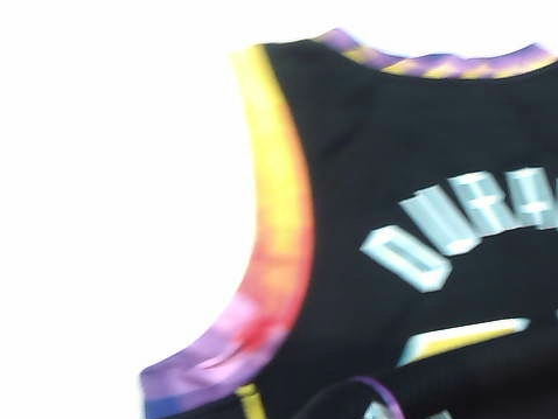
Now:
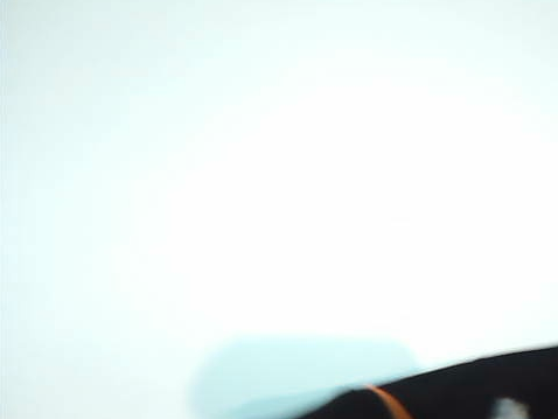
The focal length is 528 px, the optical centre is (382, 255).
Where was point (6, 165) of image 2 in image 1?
out of view
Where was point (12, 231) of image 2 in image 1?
out of view
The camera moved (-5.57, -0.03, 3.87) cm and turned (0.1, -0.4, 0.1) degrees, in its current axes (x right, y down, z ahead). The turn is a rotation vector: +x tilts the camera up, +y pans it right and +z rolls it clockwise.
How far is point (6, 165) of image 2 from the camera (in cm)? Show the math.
Same point in image 1: out of view, so can't triangulate
Estimated depth ≈ 20.5 cm
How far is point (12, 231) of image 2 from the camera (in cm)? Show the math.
Same point in image 1: out of view, so can't triangulate
Estimated depth ≈ 19.5 cm
